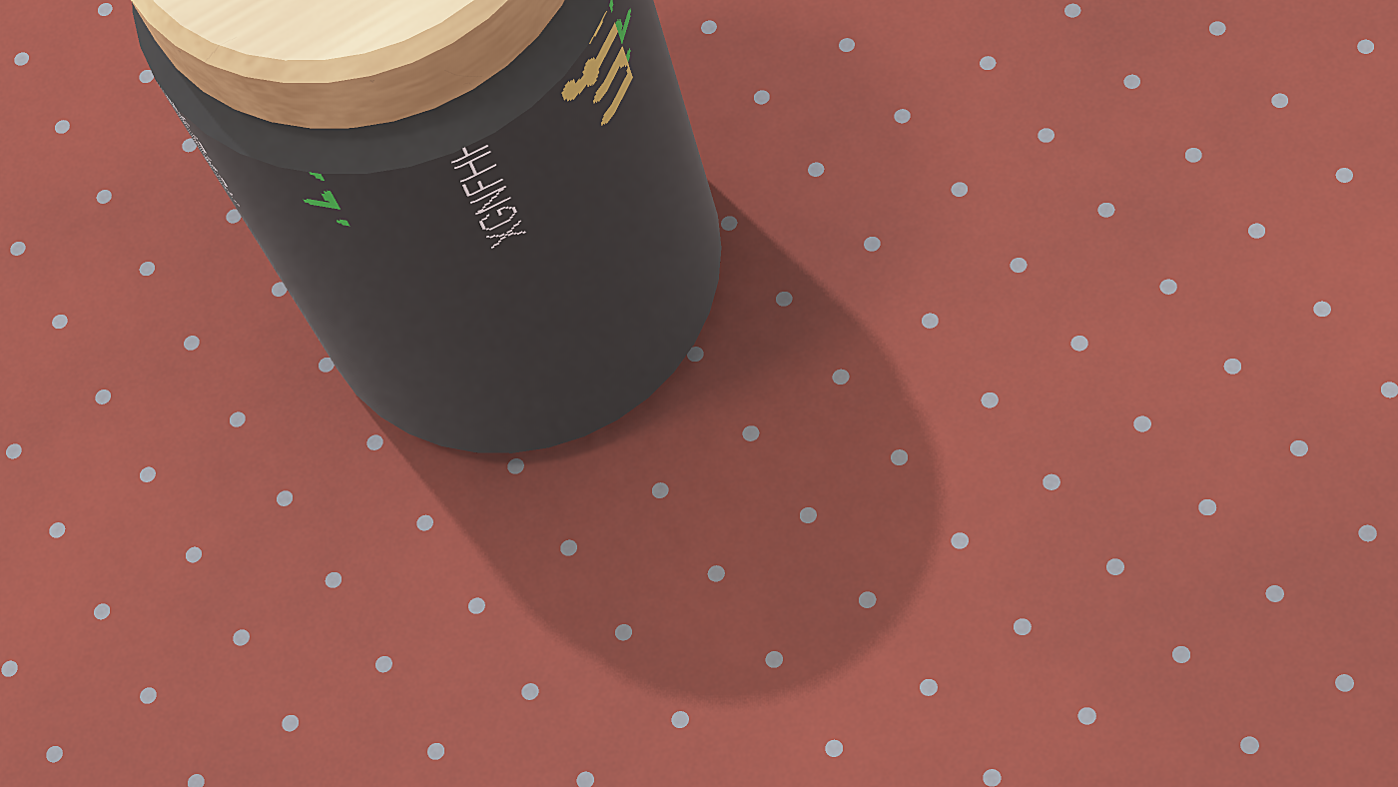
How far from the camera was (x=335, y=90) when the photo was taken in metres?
0.338

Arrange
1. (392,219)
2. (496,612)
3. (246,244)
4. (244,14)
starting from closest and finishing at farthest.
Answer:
(244,14)
(392,219)
(496,612)
(246,244)

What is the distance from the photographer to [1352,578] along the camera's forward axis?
0.411 m

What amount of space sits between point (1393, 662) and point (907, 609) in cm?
7.1

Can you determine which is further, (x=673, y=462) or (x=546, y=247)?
(x=673, y=462)

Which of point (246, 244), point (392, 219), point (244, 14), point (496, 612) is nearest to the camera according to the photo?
point (244, 14)

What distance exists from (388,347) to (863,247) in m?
0.085

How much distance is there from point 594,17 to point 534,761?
12.1 cm

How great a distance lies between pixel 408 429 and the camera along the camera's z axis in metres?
0.435

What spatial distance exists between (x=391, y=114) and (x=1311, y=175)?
16.4 cm

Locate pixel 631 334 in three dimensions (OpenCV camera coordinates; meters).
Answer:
(-0.010, -0.009, 0.415)

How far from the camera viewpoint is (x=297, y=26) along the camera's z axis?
33.8 centimetres

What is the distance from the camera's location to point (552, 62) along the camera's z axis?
353 millimetres

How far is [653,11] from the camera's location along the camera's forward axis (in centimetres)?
38.5

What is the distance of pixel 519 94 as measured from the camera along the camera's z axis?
0.351 metres

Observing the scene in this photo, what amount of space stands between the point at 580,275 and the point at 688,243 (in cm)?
3.0

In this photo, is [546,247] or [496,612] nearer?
[546,247]

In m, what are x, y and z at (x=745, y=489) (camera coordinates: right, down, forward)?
(0.007, 0.015, 0.431)

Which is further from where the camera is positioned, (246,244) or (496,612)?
(246,244)

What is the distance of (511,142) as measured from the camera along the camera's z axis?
13.99 inches

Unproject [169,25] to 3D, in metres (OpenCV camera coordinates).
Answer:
(-0.065, -0.045, 0.342)

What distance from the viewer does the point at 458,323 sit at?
15.40 inches
